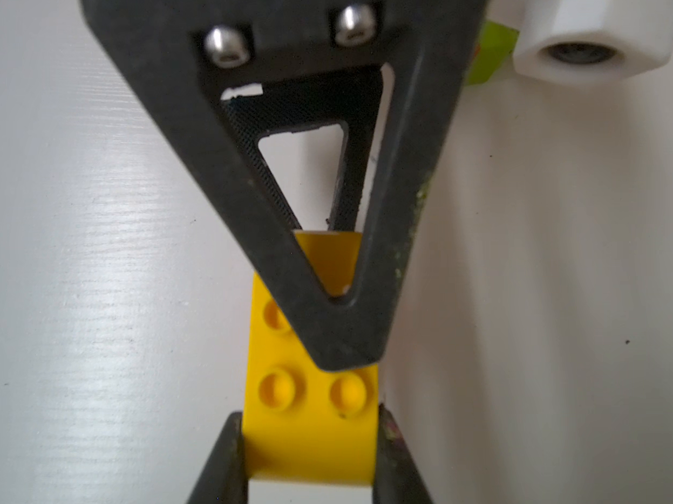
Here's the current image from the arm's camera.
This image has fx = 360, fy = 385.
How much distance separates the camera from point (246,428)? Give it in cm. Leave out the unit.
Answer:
8.5
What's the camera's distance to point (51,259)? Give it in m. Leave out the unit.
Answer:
0.173
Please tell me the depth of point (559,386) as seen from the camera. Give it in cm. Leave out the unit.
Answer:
19.1
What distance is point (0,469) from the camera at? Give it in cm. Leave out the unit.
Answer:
15.6
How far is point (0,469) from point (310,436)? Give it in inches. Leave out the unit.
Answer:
6.7
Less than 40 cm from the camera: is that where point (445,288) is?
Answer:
Yes.
